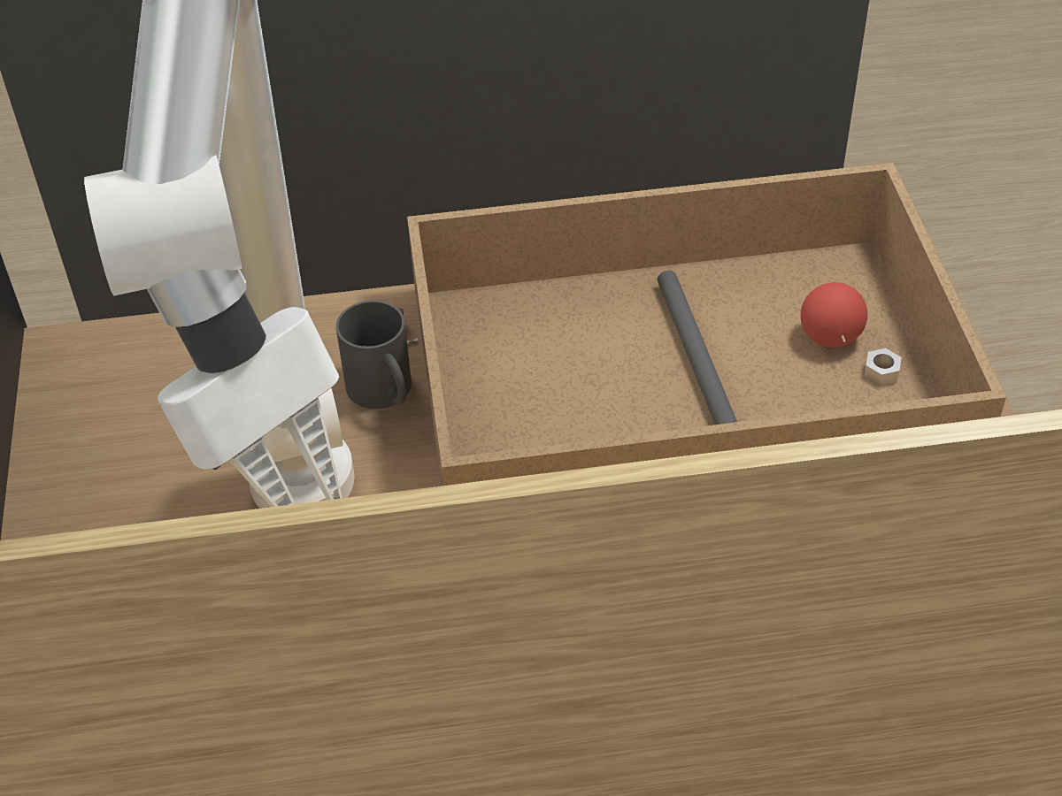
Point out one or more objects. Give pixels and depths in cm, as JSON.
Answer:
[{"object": "nut", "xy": [884, 361], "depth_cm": 184.9}]

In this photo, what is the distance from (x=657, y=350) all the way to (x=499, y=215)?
249 millimetres

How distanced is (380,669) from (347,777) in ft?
0.589

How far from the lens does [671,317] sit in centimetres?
192.1

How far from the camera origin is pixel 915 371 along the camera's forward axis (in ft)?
6.064

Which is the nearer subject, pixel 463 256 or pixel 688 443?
pixel 688 443

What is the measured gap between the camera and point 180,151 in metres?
1.128

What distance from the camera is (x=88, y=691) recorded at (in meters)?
1.316

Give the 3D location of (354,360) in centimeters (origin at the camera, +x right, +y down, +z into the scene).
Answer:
(-20.0, -4.3, 178.1)

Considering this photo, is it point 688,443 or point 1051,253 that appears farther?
point 1051,253

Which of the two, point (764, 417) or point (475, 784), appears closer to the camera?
point (475, 784)

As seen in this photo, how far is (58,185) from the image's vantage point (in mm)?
2209

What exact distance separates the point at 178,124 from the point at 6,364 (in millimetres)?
808

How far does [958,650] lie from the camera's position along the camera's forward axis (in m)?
1.465

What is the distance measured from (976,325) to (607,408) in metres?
1.287

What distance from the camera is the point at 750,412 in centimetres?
181.0

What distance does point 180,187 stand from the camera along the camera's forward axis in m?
1.129

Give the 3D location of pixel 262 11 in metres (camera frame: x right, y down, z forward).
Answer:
(-0.352, -0.506, 2.054)
